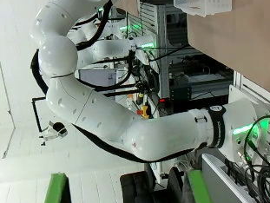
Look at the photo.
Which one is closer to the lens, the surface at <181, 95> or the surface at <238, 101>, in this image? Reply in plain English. I'd say the surface at <238, 101>.
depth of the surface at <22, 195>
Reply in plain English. About 2.993 m from the camera.
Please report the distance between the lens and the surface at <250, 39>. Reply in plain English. I'd say 0.645 m.
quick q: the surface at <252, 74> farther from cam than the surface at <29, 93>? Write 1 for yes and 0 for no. 0
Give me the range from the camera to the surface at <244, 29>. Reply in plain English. Looks like 0.662 m.
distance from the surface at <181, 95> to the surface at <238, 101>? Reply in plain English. Approximately 1.272 m.
